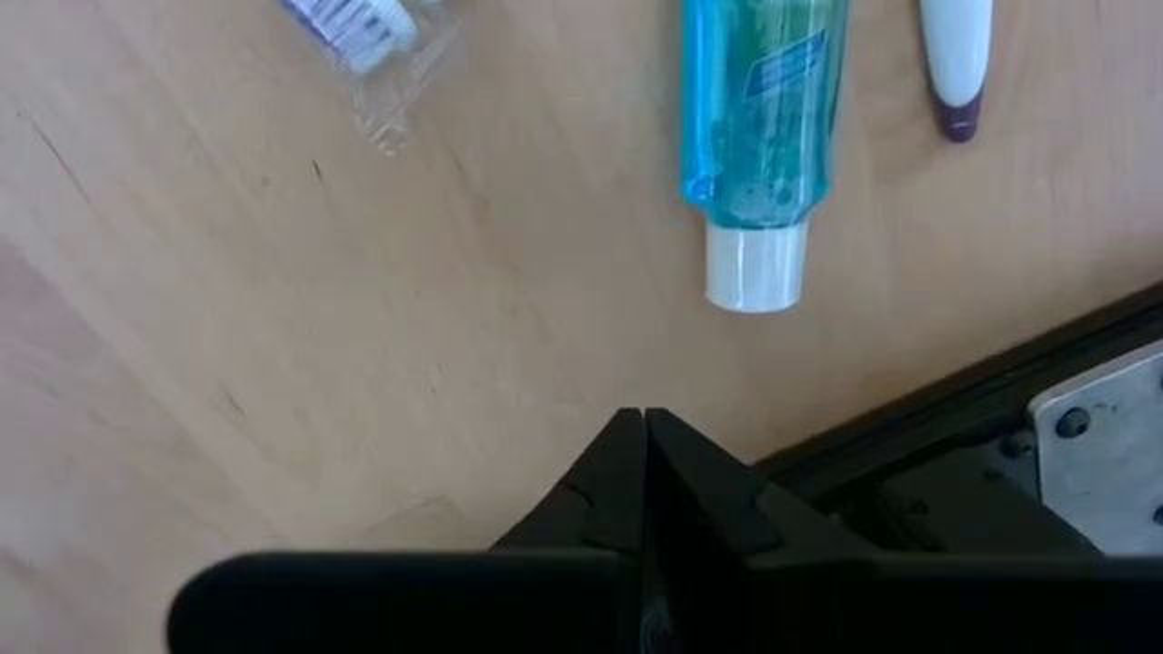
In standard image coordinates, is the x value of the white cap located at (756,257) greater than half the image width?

Yes.

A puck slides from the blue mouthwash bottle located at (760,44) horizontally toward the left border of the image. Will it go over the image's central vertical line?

Yes.

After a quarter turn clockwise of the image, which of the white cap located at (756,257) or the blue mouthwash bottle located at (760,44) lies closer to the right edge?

The blue mouthwash bottle.

